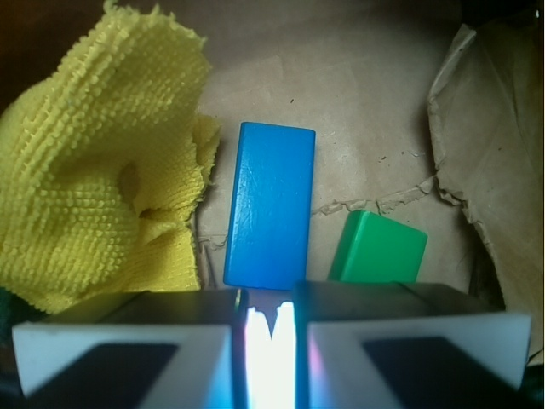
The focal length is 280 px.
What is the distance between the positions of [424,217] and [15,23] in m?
0.16

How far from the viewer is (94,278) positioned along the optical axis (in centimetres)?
7.3

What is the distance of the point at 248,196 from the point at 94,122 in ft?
0.17

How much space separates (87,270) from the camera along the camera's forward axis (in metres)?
0.07

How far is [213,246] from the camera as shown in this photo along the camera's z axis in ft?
0.36

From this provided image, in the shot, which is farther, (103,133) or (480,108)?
(480,108)

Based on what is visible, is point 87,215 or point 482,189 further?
point 482,189

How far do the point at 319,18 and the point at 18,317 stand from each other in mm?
153

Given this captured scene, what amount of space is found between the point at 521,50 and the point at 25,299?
0.20 metres

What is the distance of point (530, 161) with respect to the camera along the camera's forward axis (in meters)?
0.11

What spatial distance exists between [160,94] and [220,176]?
0.05 metres

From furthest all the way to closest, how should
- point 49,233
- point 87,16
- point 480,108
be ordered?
point 480,108 > point 87,16 > point 49,233

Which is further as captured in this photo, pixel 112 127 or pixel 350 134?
pixel 350 134

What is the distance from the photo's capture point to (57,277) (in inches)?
2.66

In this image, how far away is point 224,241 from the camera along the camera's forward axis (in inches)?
4.30

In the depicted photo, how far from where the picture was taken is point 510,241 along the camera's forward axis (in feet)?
0.36

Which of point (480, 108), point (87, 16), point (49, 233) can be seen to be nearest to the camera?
point (49, 233)

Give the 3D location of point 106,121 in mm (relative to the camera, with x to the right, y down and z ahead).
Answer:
(-35, -20, 62)

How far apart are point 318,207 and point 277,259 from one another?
0.03 metres

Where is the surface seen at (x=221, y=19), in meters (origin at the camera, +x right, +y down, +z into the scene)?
(-0.015, -0.078, 0.111)

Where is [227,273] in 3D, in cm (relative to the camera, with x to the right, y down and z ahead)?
(-1.1, 2.2, 9.6)

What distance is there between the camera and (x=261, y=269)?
0.10 m

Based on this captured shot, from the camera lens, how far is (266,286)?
0.316 ft
